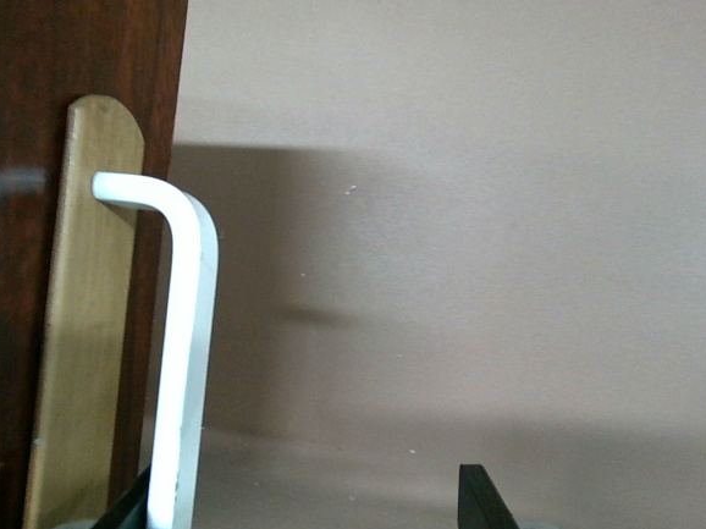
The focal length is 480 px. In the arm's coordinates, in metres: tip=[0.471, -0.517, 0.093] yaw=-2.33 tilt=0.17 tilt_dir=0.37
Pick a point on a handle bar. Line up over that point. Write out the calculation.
Handle bar: at (185, 367)
Going straight down, the gripper lands at: (362, 405)
Offset right in the picture ≈ -0.019 m
Offset up in the picture ≈ 0.048 m
Picture right, in the arm's axes = (cos(yaw), sin(yaw)) = (cos(-2.33), sin(-2.33)) = (-0.688, -0.725)
Picture up, in the arm's axes = (-sin(yaw), cos(yaw)) = (0.725, -0.688)
Move = offset right × picture right + offset up × picture up = -0.019 × (-0.688, -0.725) + 0.048 × (0.725, -0.688) = (0.048, -0.019) m
New position = tip + move = (0.471, -0.517) + (0.048, -0.019) = (0.519, -0.536) m
Distance to move = √(0.048² + (-0.019)²) = 0.052 m
Lined up before moving (within 0.02 m)? 0.052 ≥ 0.02, so no
